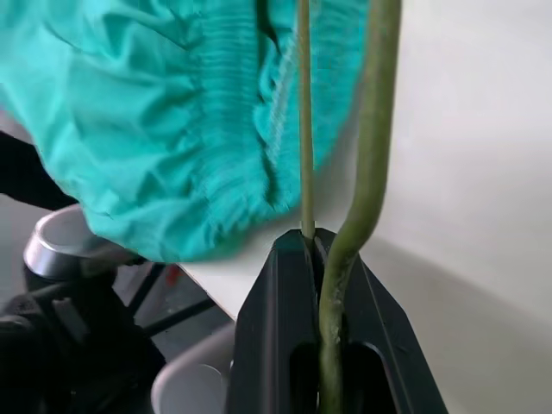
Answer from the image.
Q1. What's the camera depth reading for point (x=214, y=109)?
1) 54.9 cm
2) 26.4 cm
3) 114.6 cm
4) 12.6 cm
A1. 4

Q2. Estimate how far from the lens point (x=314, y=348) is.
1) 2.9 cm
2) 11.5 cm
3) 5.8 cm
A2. 3

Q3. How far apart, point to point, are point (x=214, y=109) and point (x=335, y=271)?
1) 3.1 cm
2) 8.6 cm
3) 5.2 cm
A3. 2

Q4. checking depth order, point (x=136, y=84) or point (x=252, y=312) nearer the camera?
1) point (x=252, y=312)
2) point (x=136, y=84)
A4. 1

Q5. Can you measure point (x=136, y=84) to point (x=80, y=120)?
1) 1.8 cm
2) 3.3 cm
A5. 2

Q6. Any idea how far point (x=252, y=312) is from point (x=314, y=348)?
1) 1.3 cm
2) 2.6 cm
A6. 1

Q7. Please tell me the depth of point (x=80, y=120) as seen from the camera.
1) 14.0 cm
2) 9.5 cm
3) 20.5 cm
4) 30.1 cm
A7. 1

